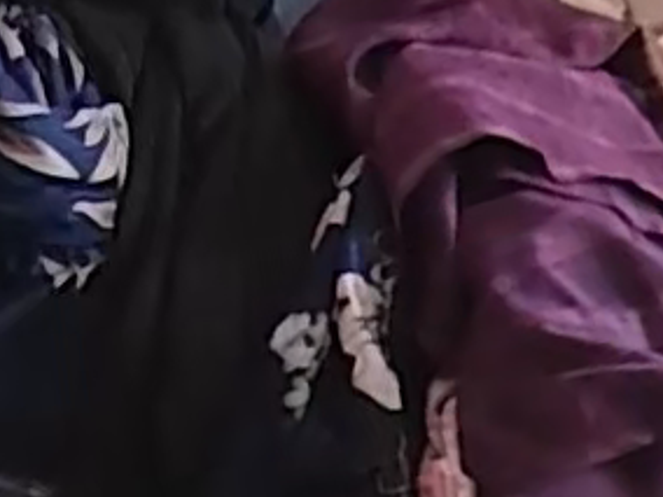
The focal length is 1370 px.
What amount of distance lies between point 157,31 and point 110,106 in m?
0.045

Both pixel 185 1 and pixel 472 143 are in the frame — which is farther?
pixel 185 1

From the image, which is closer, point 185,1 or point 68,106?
point 68,106

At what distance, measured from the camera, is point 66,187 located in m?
0.574

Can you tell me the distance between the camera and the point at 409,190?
0.597m

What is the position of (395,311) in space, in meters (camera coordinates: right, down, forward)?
(0.028, 0.028, 0.599)

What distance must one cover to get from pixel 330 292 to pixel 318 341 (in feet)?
0.077

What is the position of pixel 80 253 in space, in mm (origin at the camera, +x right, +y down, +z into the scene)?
(-105, 2, 585)

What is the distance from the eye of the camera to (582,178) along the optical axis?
0.633 meters

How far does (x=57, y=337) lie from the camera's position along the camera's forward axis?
591 mm

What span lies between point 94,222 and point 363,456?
0.510 ft

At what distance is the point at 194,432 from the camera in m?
0.556

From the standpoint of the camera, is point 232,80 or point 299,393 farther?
point 232,80

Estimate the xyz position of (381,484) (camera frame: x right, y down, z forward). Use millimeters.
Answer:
(19, 91, 530)

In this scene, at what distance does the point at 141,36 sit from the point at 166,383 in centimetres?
16.5

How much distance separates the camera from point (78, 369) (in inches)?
23.10

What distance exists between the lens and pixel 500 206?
60.7 centimetres

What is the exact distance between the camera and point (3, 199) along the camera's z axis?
57.2 cm

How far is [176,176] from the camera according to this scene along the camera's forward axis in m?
0.624

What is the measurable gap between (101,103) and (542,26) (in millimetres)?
308

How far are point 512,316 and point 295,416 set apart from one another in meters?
0.096
